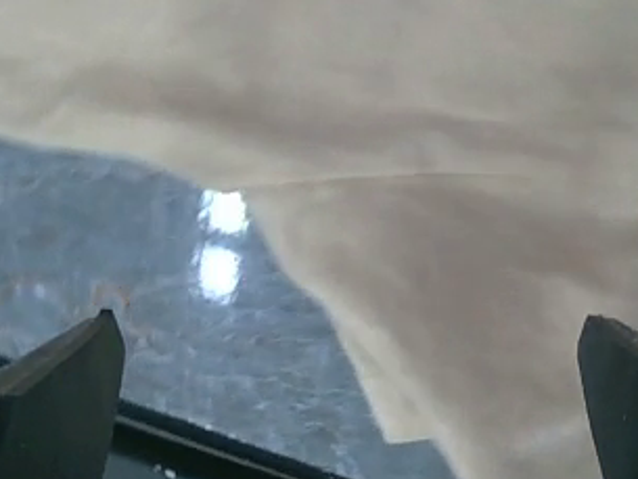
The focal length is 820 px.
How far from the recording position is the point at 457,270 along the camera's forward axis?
0.251 metres

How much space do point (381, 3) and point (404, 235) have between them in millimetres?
70

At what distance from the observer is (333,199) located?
10.03 inches

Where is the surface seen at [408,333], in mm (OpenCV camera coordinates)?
(29, 30, 262)

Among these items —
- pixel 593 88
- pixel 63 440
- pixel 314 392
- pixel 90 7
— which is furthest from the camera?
pixel 314 392

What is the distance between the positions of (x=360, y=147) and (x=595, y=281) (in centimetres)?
8.0

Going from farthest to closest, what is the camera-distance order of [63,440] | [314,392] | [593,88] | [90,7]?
[314,392], [90,7], [593,88], [63,440]

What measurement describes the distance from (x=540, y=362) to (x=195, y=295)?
115mm

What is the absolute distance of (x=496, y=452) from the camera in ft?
0.851

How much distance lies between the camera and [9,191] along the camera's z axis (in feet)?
0.941

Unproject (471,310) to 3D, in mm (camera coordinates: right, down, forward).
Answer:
(48, 22, 254)

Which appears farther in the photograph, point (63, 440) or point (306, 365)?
point (306, 365)

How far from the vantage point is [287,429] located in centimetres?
28.5

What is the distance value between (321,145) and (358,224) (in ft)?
0.090

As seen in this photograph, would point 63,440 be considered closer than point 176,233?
Yes

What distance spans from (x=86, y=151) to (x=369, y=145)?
0.096 meters

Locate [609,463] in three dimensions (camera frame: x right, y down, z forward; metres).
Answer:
(0.047, 0.036, 0.131)

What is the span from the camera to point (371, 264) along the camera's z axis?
0.258 metres

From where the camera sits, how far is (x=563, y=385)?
0.253 metres

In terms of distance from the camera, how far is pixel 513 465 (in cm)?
25.7

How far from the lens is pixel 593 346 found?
0.142 meters

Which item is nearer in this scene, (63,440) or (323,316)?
(63,440)

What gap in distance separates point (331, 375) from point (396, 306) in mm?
35
